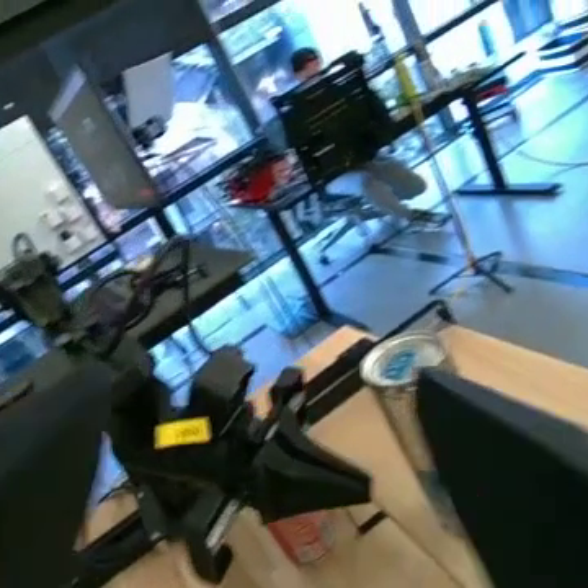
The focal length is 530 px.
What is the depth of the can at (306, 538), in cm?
56.9
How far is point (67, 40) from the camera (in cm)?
318.3
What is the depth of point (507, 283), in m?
2.358
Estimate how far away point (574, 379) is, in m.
0.412
